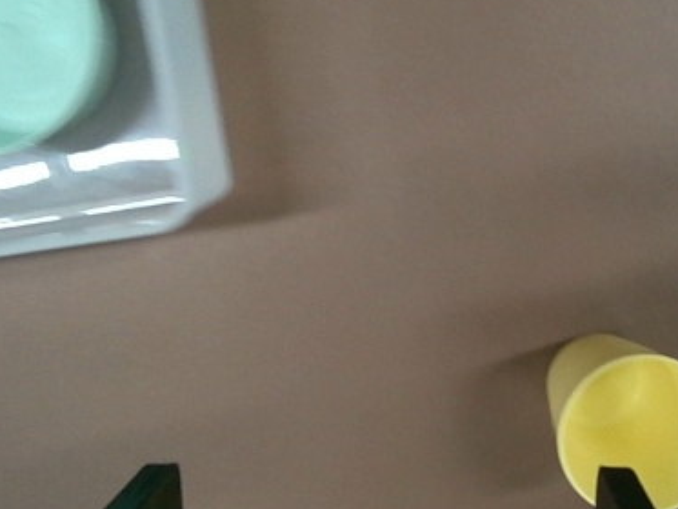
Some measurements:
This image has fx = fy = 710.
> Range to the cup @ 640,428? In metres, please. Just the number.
0.359
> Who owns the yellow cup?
Can't tell from the photo
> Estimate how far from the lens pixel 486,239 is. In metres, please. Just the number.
0.380
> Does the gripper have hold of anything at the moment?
No, its dark fingers are spread apart with nothing gripped between them.
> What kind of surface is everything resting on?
A plain brown surface
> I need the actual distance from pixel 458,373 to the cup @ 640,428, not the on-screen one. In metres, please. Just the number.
0.102
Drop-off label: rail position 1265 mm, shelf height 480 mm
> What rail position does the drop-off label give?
1265 mm
